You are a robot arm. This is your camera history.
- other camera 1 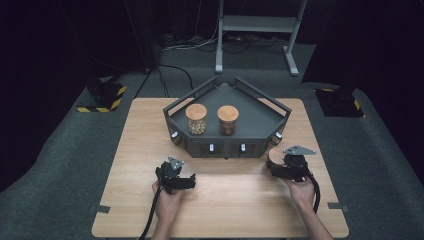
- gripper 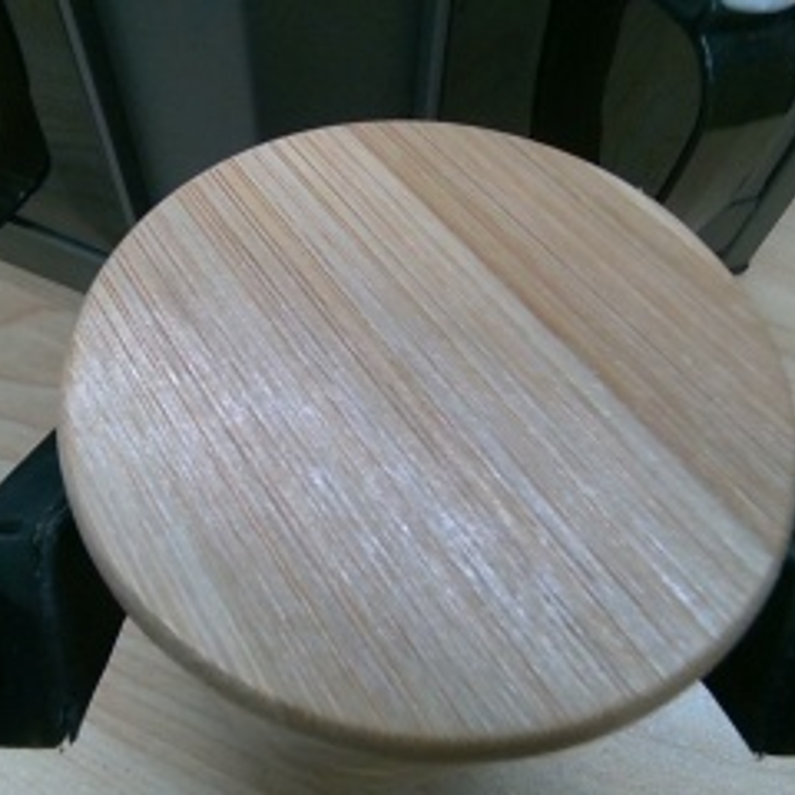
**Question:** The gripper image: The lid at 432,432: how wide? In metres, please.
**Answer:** 0.068 m

